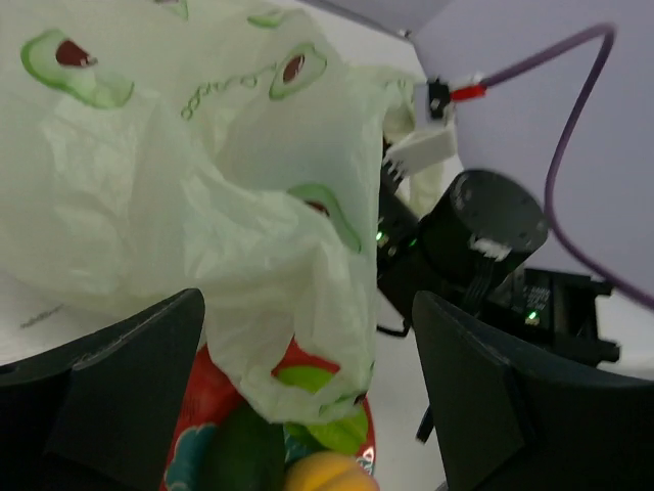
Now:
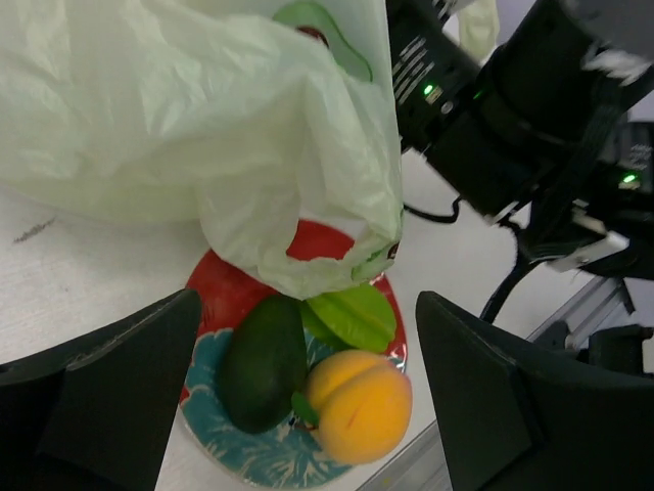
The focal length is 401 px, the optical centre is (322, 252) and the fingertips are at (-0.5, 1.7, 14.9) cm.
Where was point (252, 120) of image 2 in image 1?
[271, 272]
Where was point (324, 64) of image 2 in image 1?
[331, 236]
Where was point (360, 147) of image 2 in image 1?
[348, 306]
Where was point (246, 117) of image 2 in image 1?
[268, 270]
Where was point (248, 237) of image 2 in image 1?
[241, 349]
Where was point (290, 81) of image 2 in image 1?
[306, 246]
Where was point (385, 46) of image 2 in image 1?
[373, 226]
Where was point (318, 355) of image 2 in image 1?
[292, 453]
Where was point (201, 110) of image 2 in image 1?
[232, 262]
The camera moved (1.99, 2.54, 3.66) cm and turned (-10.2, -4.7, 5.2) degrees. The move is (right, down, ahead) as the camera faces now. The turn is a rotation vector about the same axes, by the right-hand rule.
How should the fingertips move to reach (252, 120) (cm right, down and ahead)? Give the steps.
Same point in image 1: (271, 272)
Lens distortion: small
With the camera's turn undone = (271, 272) rotated by (10.2, 4.7, -5.2) degrees = (303, 204)
Parallax in y = 204 - 120 = 84 px
Pixels from centre = 204 - 252 = -48 px
Depth = (focal length × move down - pixels from centre × move ahead) / parallax = (401 × 2.54 - (-48) × 3.66) / 84 = (1018.54 - (-175.68)) / 84 = 1194.22 / 84 = 14.2 cm
Right of the camera = (x - centre x) × depth / focal length = (252 - 322) × 14.2 / 401 = -2.5 cm
Down from the camera = (y - centre y) × depth / focal length = (120 - 252) × 14.2 / 401 = -4.7 cm
Offset = (right, down, depth) - fingertips = (-2.5, -4.7, 14.2) - (-0.5, 1.7, 14.9) = (-2.0, -6.4, -0.7) cm
Would the fingertips close on that exact spot? no
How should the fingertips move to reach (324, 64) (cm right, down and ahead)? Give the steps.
Same point in image 1: (331, 236)
Lens distortion: small
With the camera's turn undone = (331, 236) rotated by (10.2, 4.7, -5.2) degrees = (360, 161)
Parallax in y = 161 - 64 = 97 px
Pixels from centre = 161 - 252 = -91 px
Depth = (focal length × move down - pixels from centre × move ahead) / parallax = (401 × 2.54 - (-91) × 3.66) / 97 = (1018.54 - (-333.06)) / 97 = 1351.6 / 97 = 13.9 cm
Right of the camera = (x - centre x) × depth / focal length = (324 - 322) × 13.9 / 401 = 0.1 cm
Down from the camera = (y - centre y) × depth / focal length = (64 - 252) × 13.9 / 401 = -6.5 cm
Offset = (right, down, depth) - fingertips = (0.1, -6.5, 13.9) - (-0.5, 1.7, 14.9) = (0.6, -8.2, -1.0) cm
Would the fingertips close on that exact spot? no
